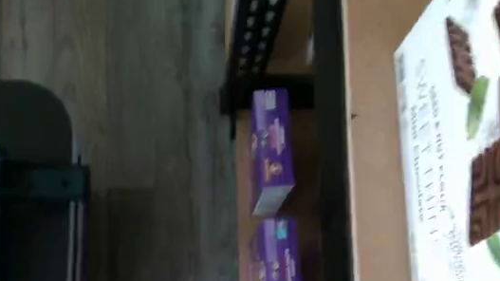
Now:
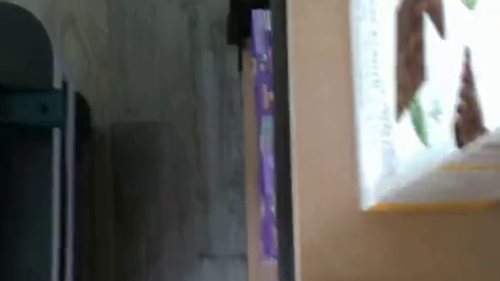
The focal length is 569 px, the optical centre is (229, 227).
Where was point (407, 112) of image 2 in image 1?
[483, 242]
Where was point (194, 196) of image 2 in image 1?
[187, 258]
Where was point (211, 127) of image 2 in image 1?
[203, 193]
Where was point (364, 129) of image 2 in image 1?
[422, 239]
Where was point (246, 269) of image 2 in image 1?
out of view
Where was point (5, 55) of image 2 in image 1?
[23, 130]
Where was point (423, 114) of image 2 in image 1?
out of view
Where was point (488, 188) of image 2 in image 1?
out of view
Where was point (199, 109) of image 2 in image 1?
[192, 175]
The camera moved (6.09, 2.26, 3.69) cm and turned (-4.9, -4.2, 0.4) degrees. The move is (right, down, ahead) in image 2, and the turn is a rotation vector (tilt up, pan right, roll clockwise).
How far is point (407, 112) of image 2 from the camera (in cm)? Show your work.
Same point in image 1: (483, 242)
Lens distortion: small
Corrected for the turn = (483, 242) rotated by (4.9, 4.2, -0.4) degrees = (535, 191)
Shift in x = 535 - 407 = 128 px
Pixels from centre = 535 - 229 = 306 px
Depth = (focal length * move right - pixels from centre * move ahead) / shift = (569 * 6.09 - 306 * 3.69) / 128 = (3465.21 - 1129.14) / 128 = 2336.07 / 128 = 18.3 cm
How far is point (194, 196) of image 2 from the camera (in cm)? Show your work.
Same point in image 1: (187, 258)
Lens distortion: small
Corrected for the turn = (187, 258) rotated by (4.9, 4.2, -0.4) degrees = (229, 209)
Shift in x = 229 - 194 = 35 px
Pixels from centre = 229 - 229 = 0 px
Depth = (focal length * move right - pixels from centre * move ahead) / shift = (569 * 6.09 - 0 * 3.69) / 35 = (3465.21 - 0) / 35 = 3465.21 / 35 = 99.0 cm
